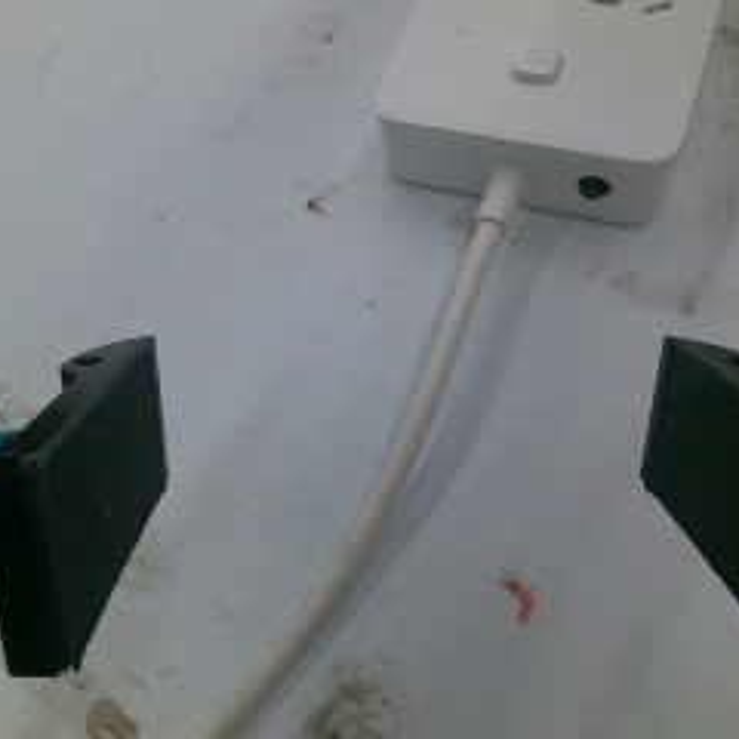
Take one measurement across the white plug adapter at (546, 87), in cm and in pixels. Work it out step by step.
Actual size ≈ 8.5 cm
Opposite edges: (395, 58), (688, 116)
Apparent size = √((688 − 395)² + (116 − 58)²) = 299 px
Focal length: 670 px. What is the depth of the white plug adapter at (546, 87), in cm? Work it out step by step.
Depth = focal length × actual size / apparent size = 670 × 8.5 / 299 = 19.0 cm
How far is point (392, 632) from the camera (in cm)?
16.8
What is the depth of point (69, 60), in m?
0.284
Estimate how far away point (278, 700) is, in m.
0.168
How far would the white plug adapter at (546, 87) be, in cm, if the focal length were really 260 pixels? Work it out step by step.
Depth = focal length × actual size / apparent size = 260 × 8.5 / 299 = 7.4 cm
